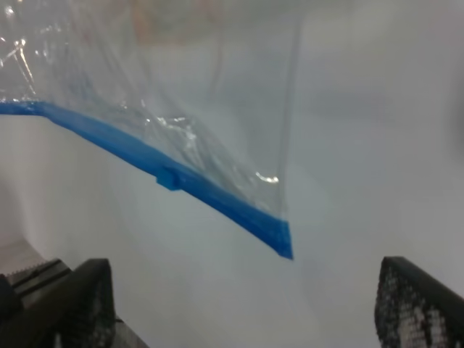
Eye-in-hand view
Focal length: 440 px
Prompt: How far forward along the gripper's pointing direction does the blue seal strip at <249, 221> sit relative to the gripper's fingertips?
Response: 0.109 meters

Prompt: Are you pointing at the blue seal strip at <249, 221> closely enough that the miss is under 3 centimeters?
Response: no

